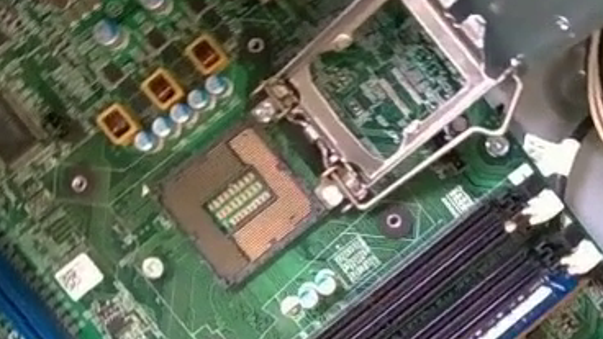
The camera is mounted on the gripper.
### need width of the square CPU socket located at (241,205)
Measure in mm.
About 39 mm

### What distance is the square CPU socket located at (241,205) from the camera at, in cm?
About 21.7 cm

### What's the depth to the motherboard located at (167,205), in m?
About 0.214 m

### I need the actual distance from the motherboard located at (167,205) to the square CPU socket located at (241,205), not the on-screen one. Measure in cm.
About 2.4 cm

